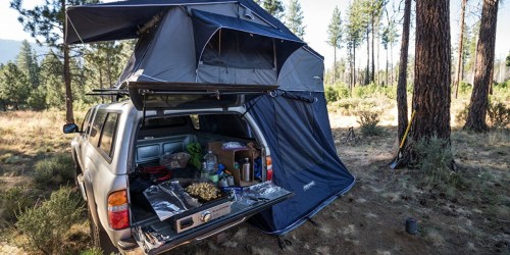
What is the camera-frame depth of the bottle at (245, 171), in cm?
305.7
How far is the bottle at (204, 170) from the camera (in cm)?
311.5
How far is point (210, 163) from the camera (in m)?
3.20
